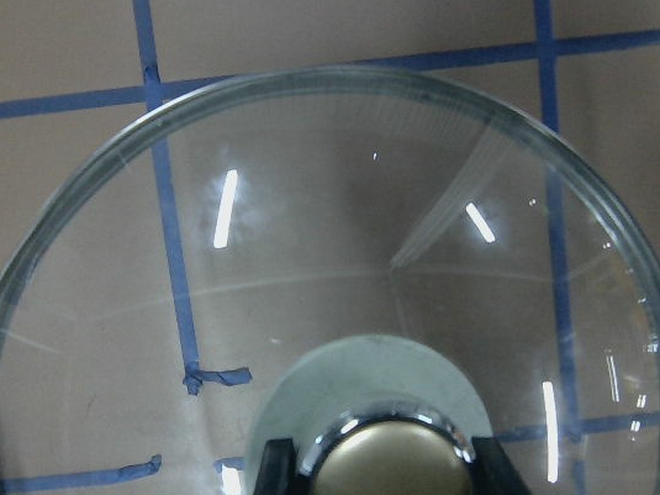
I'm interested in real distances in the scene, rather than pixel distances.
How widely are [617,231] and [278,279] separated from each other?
0.675ft

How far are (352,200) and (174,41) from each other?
14.5 cm

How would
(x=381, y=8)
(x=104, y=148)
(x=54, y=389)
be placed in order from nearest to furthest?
(x=104, y=148), (x=381, y=8), (x=54, y=389)

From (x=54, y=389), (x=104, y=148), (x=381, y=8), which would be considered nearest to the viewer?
(x=104, y=148)

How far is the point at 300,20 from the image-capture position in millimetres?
341

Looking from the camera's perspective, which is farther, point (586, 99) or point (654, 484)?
point (586, 99)

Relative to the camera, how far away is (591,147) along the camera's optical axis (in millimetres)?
346

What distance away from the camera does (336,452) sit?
0.131m

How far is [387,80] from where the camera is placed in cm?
19.7

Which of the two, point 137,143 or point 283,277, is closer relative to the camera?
point 137,143

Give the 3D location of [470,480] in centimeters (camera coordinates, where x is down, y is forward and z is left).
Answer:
(5.5, 13.2, -3.3)

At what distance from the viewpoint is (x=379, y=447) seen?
0.132m

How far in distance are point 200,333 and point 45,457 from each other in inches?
5.15

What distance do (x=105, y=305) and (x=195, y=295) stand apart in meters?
0.057

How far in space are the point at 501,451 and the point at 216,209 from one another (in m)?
0.244

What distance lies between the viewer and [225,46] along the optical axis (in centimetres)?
34.3

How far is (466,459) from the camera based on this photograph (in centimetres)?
13.3

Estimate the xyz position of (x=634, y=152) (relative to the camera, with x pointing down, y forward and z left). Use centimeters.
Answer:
(-5.8, 34.6, -18.5)

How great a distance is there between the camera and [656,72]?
341 mm

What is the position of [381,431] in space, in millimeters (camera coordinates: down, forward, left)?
(43, 132, -12)

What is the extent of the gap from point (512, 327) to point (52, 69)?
314 millimetres

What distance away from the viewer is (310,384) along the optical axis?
0.154 m
